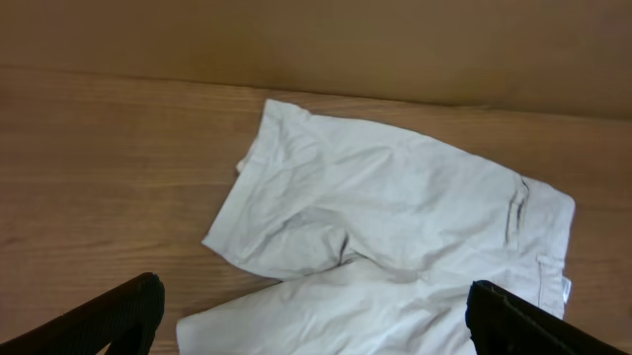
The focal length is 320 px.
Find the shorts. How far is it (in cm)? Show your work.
Location: (396, 227)
Endpoints: (212, 224), (567, 302)
Size in pixels = sqrt((567 - 212)^2 + (302 - 224)^2) = 363 px
True size: about 55.9 cm
Distance from the camera = focal length * true size / size in pixels = 320 * 55.9 / 363 = 49.3 cm
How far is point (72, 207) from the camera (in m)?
0.434
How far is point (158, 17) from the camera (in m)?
0.380
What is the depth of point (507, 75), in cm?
49.4
